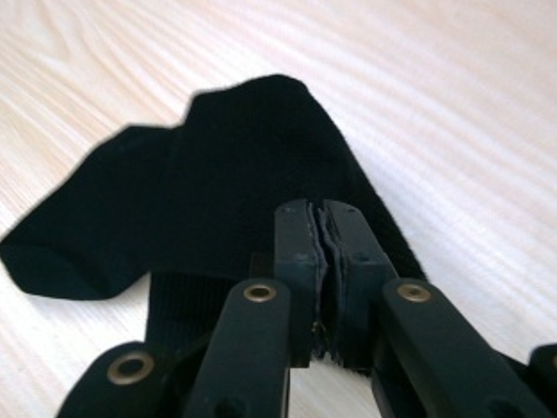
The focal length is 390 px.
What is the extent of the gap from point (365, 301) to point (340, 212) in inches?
1.52

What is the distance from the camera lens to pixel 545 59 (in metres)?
0.234

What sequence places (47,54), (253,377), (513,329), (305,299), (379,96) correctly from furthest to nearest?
(47,54), (379,96), (513,329), (305,299), (253,377)

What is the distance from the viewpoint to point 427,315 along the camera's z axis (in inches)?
2.68

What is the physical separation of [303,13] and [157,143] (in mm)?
132

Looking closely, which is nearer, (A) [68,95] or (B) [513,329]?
(B) [513,329]

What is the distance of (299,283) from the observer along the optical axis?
0.279ft

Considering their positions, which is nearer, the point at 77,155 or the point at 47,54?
the point at 77,155

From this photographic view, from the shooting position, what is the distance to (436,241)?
20.9 centimetres

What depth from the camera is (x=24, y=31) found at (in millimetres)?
275

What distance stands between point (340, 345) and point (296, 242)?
0.025 metres

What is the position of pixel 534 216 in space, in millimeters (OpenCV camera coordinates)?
(139, 4, 208)

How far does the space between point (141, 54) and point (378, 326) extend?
0.249 metres

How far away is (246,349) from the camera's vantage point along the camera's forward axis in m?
0.062

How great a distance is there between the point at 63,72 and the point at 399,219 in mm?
240

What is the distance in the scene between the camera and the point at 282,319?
0.069 meters

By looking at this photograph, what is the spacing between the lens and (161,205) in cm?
21.8

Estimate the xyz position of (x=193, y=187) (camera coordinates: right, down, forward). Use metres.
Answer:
(-0.046, -0.012, 0.211)

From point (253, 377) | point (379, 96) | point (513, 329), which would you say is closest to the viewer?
point (253, 377)

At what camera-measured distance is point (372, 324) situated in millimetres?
82

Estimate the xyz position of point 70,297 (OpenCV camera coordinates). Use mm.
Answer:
(-111, 48, 207)
